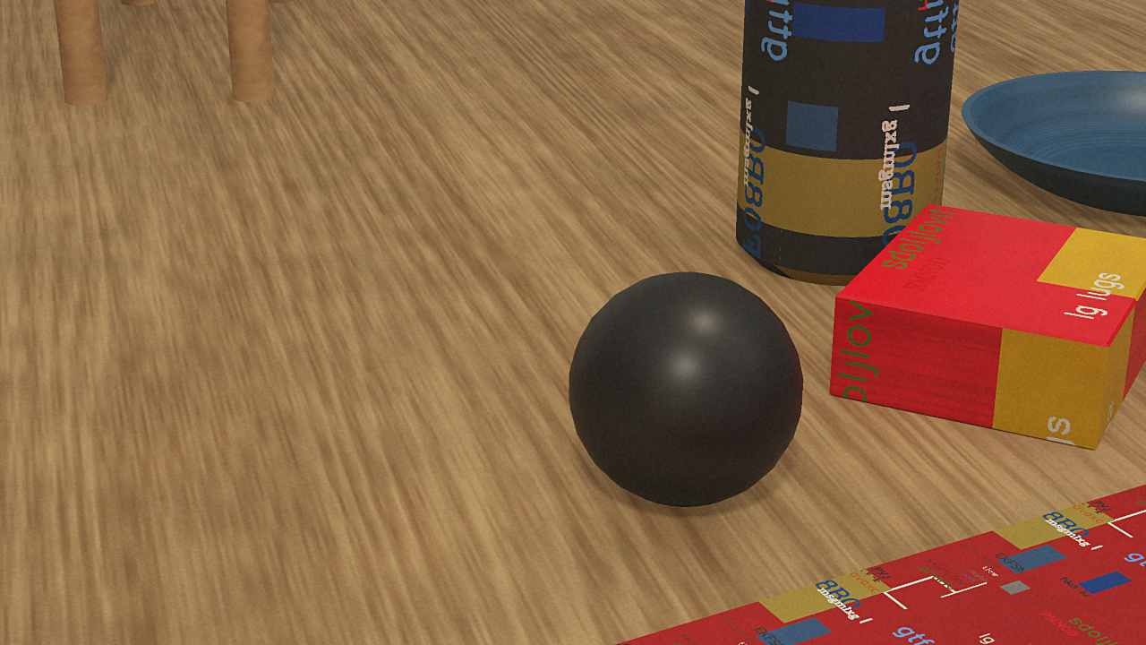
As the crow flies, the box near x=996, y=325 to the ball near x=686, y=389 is 105 millimetres.
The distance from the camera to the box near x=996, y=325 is 486 millimetres.
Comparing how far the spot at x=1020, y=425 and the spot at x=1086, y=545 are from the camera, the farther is the spot at x=1020, y=425.
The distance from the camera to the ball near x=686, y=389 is 426 millimetres.
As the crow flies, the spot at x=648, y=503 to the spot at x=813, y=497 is 41 millimetres.
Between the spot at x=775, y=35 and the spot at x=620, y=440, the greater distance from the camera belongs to the spot at x=775, y=35.
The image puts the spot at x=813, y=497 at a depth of 463 millimetres.
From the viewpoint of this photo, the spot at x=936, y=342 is 495 millimetres away.
